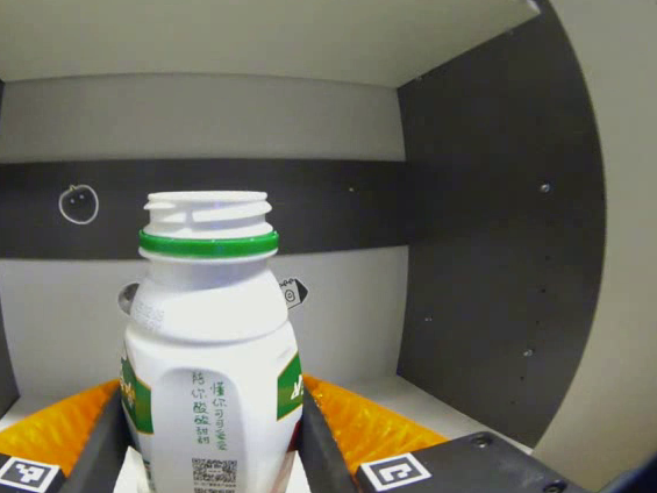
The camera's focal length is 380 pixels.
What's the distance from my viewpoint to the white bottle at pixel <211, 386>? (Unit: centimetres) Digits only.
9.0
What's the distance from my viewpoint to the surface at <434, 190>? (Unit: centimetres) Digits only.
44.3
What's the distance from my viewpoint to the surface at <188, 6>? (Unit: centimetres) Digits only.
23.1
